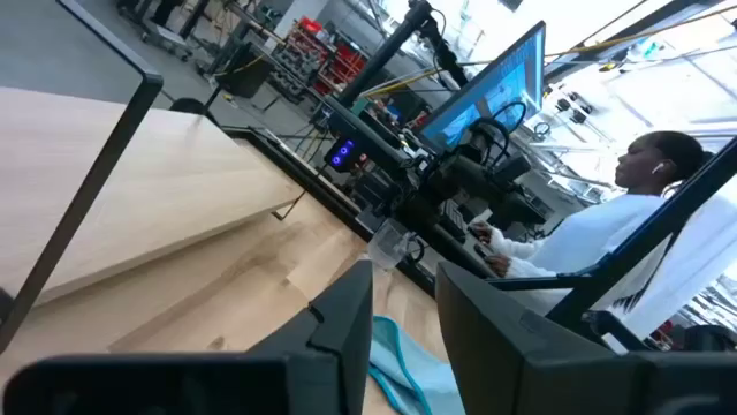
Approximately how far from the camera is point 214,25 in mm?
4710

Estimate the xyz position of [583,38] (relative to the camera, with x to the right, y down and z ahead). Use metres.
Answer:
(2.419, -1.976, 4.222)

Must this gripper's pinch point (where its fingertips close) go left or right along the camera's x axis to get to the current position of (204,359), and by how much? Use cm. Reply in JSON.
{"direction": "left", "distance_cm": 2.6}

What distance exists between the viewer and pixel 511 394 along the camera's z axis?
0.203 feet

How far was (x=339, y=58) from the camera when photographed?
465.6 centimetres

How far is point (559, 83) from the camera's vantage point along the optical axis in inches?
193.89

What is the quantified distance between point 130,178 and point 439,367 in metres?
0.406

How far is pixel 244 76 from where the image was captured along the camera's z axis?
476.4cm

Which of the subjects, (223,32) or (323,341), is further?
(223,32)

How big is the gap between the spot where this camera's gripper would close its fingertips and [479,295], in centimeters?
3.1

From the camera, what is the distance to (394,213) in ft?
2.607

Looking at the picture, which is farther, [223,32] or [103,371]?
[223,32]

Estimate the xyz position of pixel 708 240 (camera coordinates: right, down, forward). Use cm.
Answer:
(310.0, 26.5, 339.3)

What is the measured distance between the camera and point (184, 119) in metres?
0.535

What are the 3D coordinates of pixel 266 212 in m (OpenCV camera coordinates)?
(-0.138, 0.002, 0.491)

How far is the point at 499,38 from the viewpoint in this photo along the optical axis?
4623mm

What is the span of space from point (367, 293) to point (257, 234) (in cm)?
46.4

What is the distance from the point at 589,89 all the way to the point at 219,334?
5.674 meters

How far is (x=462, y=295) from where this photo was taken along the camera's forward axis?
0.083 meters

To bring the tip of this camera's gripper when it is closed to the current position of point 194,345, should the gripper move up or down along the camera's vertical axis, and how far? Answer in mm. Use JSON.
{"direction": "down", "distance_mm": 92}

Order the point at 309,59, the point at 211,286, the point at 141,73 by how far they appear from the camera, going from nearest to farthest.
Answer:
the point at 141,73 < the point at 211,286 < the point at 309,59

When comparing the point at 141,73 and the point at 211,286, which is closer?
the point at 141,73

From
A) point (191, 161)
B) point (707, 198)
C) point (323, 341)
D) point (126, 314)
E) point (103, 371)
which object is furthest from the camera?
point (707, 198)

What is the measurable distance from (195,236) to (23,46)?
318.3 centimetres

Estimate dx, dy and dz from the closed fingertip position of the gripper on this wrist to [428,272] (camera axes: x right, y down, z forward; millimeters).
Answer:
(124, 125, 771)

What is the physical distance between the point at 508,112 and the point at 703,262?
3.310 meters

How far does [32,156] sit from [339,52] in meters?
4.781
